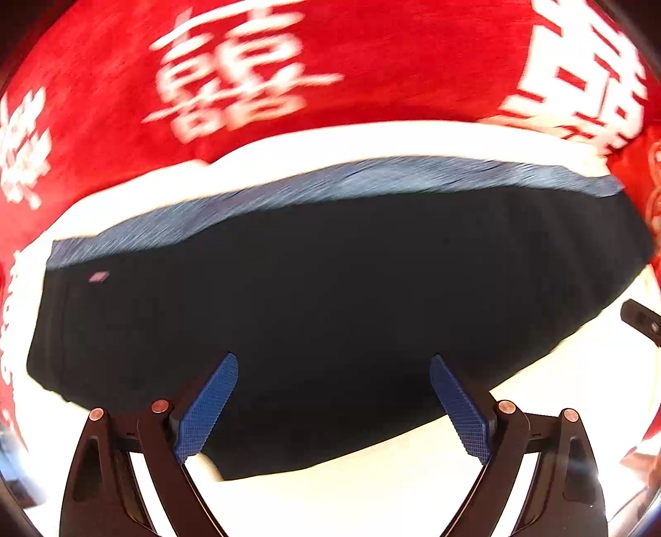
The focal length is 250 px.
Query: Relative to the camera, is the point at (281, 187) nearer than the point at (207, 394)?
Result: no
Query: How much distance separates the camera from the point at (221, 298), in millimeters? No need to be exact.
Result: The distance from the camera to the point at (221, 298) is 154 millimeters.
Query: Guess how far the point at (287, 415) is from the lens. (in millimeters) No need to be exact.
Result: The point at (287, 415) lies at roughly 130 millimeters from the camera.
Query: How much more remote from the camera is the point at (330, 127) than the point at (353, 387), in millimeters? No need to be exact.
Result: How much farther the point at (330, 127) is than the point at (353, 387) from the camera: 64 millimeters.
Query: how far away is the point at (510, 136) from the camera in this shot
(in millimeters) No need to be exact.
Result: Judging by eye, the point at (510, 136) is 201 millimeters from the camera.
